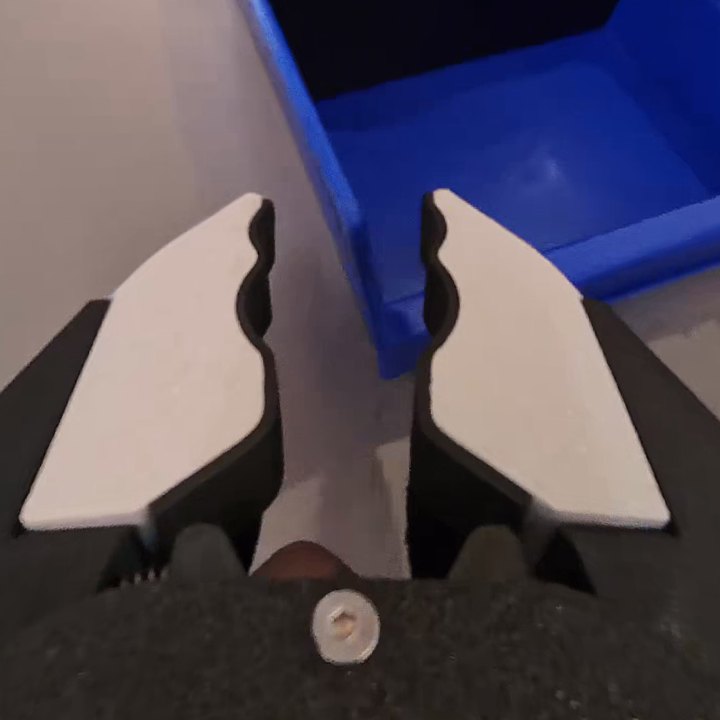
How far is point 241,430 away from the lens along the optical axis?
2.92 inches

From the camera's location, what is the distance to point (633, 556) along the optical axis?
64mm

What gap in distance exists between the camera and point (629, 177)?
24.6cm

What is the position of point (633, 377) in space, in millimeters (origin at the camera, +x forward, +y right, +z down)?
(81, 38, 1)

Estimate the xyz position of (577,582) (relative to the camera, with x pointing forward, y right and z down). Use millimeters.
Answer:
(66, 23, 22)

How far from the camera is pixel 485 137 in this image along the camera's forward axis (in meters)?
0.25

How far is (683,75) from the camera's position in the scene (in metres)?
0.24

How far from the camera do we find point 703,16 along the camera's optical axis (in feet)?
0.74

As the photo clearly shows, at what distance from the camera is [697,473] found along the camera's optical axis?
0.07m

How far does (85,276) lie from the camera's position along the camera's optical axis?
226 millimetres

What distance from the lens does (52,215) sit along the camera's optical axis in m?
0.23
